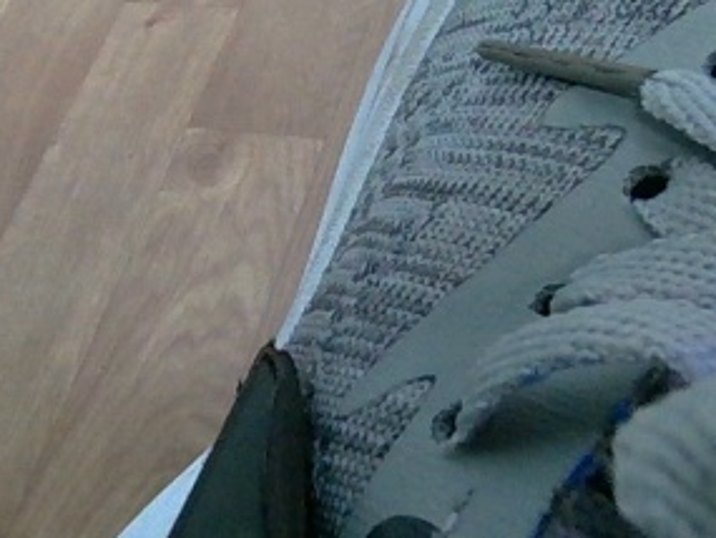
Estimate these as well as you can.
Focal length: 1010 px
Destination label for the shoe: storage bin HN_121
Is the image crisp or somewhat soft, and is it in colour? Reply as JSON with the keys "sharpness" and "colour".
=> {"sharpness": "somewhat soft", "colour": true}
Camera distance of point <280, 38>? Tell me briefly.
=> Approximately 75.9 centimeters.
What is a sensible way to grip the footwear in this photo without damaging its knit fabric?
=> Gently, by the firm sole edge
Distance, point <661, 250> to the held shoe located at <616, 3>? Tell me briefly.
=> approx 3.4 centimeters
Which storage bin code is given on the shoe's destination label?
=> HN_121
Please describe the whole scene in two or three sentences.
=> A close-up view shows a grey knit shoe with thick laces and a pale sole edge, filling the right side of the picture. A dark, pointed gripper finger reaches up from the bottom edge against the shoe. Behind it on the left is a surface with a brown wood-grain pattern.
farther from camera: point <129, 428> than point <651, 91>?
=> yes
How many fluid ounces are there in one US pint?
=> 16 fluid ounces
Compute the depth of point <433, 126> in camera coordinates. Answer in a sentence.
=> It's 10.5 centimeters away.
